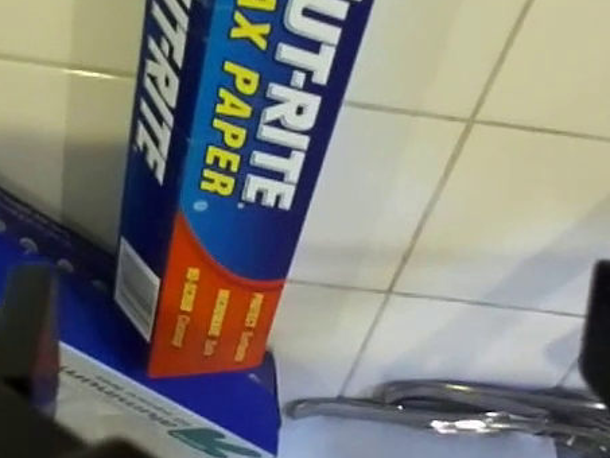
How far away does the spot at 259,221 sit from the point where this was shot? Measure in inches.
14.1 inches.
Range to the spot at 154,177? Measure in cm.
35.5 centimetres.
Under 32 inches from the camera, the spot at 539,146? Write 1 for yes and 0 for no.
1
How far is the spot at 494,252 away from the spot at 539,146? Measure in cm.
6.6 centimetres.
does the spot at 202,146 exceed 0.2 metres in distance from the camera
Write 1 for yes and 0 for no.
1
